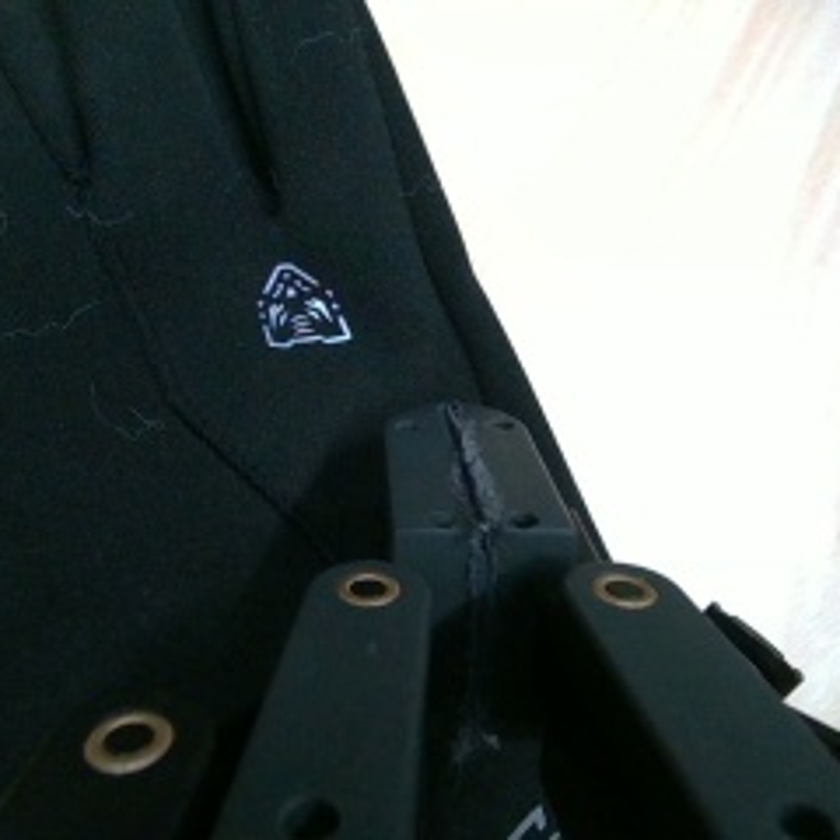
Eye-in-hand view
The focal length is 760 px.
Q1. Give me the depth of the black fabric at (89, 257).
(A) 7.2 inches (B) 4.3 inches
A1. B

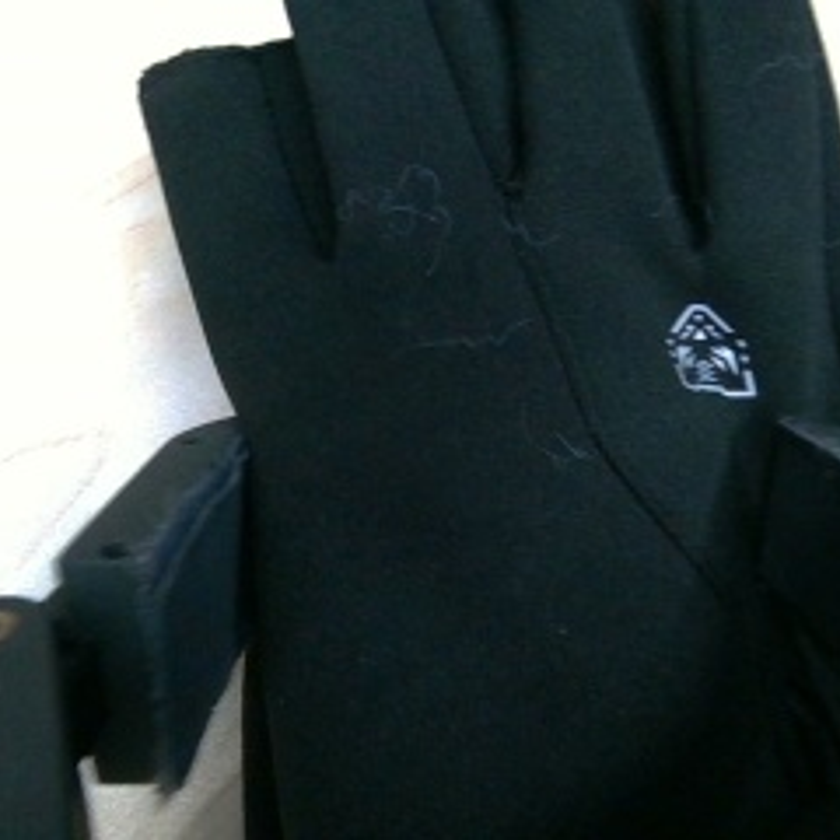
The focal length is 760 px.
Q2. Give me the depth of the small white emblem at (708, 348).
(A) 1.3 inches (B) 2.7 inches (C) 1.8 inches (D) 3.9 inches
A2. D

